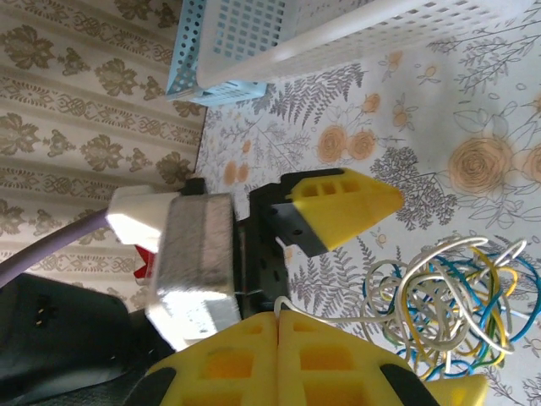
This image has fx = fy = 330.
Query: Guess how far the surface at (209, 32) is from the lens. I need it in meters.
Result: 0.391
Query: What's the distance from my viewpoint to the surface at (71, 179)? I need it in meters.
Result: 0.586
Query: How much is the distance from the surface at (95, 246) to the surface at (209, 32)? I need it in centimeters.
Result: 45.2
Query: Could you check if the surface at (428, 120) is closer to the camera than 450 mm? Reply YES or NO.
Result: YES
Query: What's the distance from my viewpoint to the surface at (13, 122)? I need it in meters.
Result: 0.529
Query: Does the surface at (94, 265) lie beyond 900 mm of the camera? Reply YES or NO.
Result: NO
